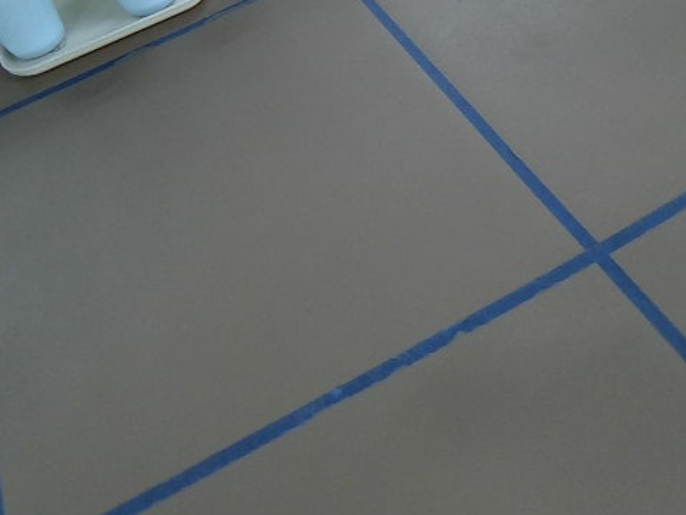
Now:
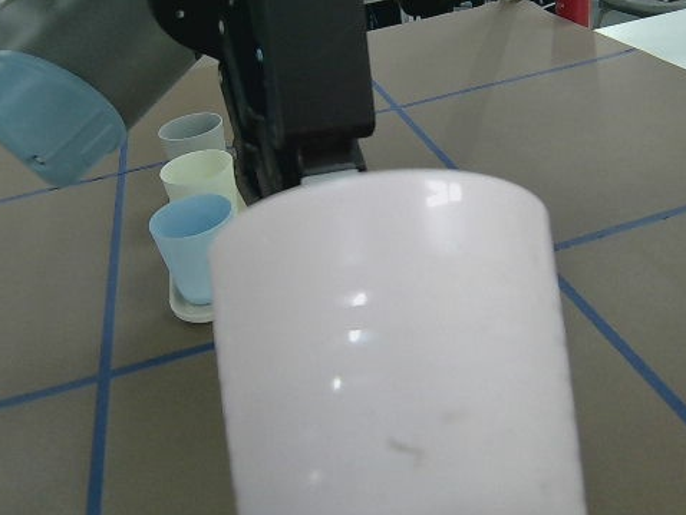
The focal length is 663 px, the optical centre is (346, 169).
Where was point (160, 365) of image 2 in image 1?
[2, 116]
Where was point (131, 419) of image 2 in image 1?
out of view
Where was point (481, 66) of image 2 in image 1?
out of view
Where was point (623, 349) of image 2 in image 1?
[398, 33]
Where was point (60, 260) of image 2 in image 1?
out of view
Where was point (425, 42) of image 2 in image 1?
out of view
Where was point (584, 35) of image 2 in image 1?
out of view
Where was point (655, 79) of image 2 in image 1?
out of view
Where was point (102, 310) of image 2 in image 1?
out of view
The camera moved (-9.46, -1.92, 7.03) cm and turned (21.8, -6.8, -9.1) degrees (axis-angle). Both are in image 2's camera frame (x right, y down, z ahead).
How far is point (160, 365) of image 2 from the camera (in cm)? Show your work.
In image 1: (2, 116)
Lens distortion: small
Corrected for the turn = (2, 116) rotated by (-21.8, 6.8, 9.1) degrees = (81, 322)
Shift in x = 81 - 160 = -79 px
Pixels from centre = 81 - 346 = -265 px
Depth = (focal length * move right - pixels from centre * move ahead) / shift = (663 * (-9.46) - (-265) * 7.03) / (-79) = (-6271.98 - (-1862.95)) / (-79) = -4409.03 / (-79) = 55.8 cm
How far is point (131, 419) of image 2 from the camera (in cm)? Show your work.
In image 1: out of view, so can't triangulate
Depth: about 51.4 cm
